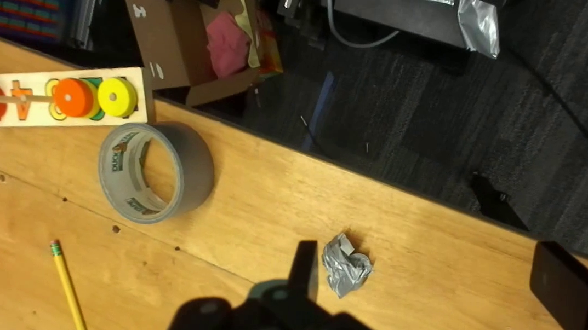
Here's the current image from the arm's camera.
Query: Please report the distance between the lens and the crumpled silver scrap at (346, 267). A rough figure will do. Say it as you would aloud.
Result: Fourteen inches.
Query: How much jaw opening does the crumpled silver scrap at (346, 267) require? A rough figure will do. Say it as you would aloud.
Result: Two inches.
